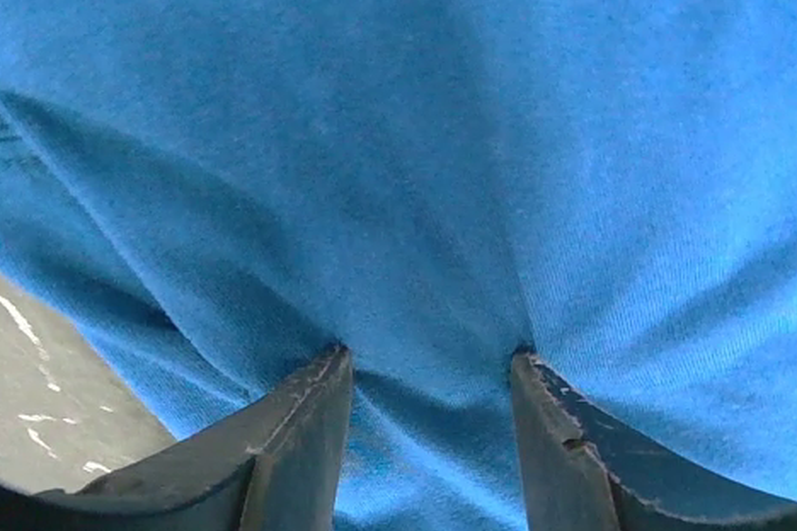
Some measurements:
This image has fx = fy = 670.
1. Which way must you shift to be aligned with the blue cloth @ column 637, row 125: left or right?
right
2. What depth does the camera see the blue cloth at? I need it in inches. Number only.
4.9
